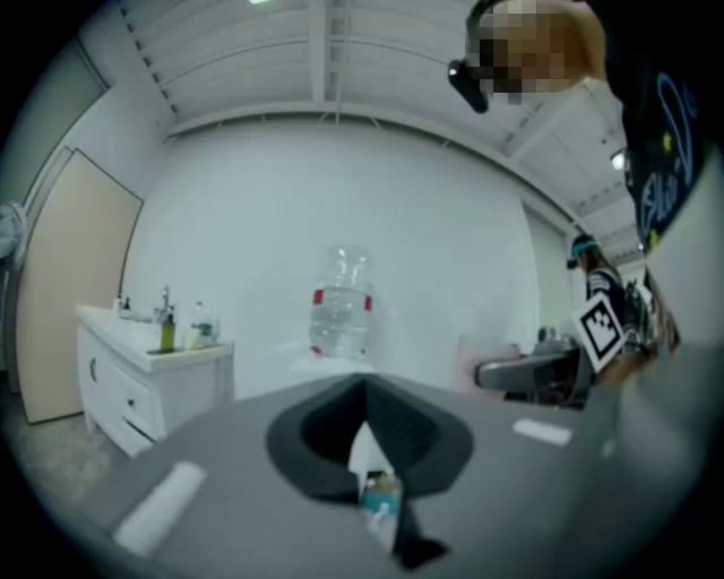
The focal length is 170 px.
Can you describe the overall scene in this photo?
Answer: A wide-angle view shows a bright room with white walls and a white ceiling with exposed beams. A white sink cabinet with bottles on it stands on the left, and a large clear water bottle is in the middle. People wearing headgear are on the right, one of them near a black-and-white square marker.
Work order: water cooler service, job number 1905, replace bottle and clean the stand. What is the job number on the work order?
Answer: Job number 1905
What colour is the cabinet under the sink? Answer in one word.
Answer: White
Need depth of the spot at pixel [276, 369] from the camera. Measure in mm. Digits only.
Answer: 748
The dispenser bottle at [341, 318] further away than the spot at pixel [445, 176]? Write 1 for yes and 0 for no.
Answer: 0
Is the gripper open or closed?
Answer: It can't be clearly told
